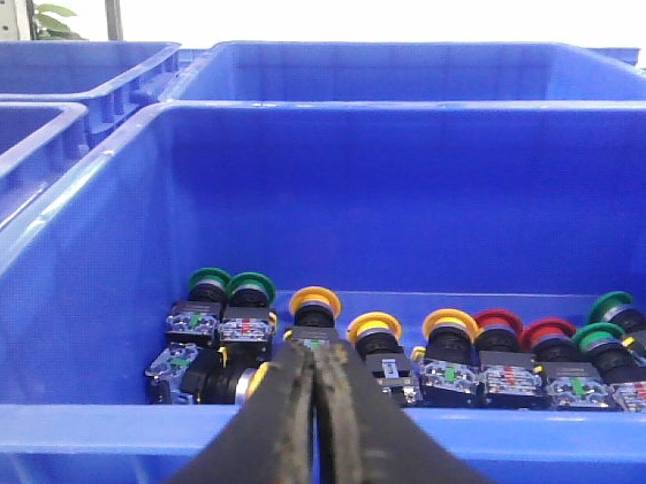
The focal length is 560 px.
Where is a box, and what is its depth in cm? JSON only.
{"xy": [240, 71], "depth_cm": 70.3}
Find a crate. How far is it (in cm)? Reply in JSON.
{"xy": [530, 209], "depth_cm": 43.9}
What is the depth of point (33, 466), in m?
0.14
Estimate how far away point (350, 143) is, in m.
0.41
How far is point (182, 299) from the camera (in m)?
0.42
